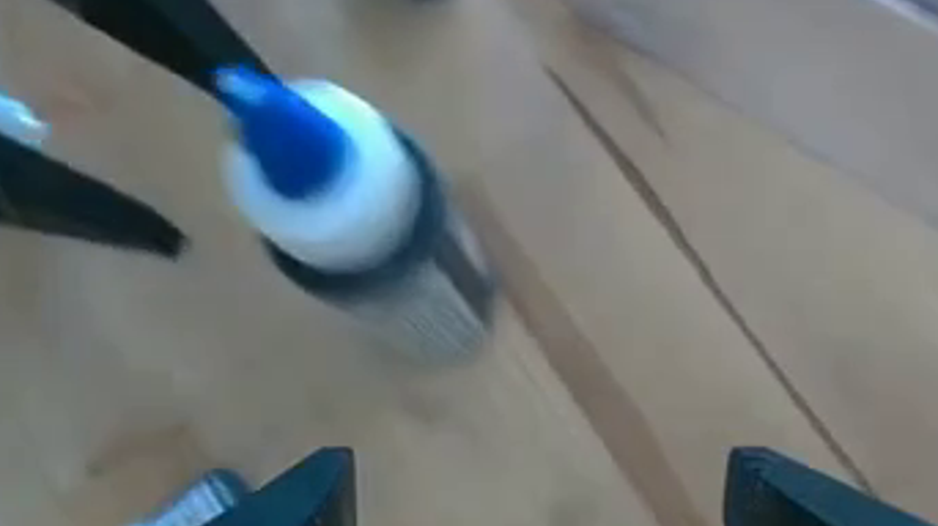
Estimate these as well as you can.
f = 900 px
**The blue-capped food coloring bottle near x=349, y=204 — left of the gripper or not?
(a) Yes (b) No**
(a) Yes

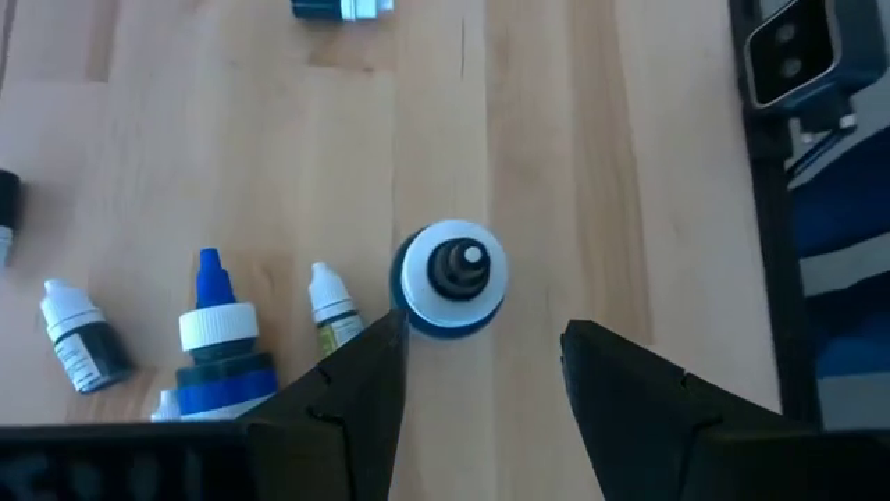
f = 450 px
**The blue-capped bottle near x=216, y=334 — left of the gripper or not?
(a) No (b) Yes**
(b) Yes

